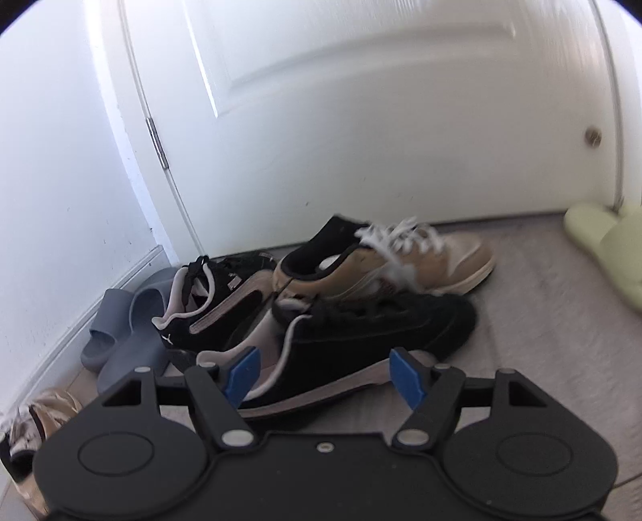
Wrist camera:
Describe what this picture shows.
A black gripper with blue tips is in front of a group of sneakers and slides on the floor by a white door.
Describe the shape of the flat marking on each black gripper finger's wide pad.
round, like a circle
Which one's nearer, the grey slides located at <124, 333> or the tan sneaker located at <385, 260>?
The tan sneaker
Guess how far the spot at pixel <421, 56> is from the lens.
30.2 centimetres
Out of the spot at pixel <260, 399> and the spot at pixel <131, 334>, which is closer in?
The spot at pixel <260, 399>
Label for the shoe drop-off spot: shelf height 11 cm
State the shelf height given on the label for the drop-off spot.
11 cm
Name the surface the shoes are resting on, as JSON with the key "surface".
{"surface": "floor"}
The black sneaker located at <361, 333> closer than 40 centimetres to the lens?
Yes
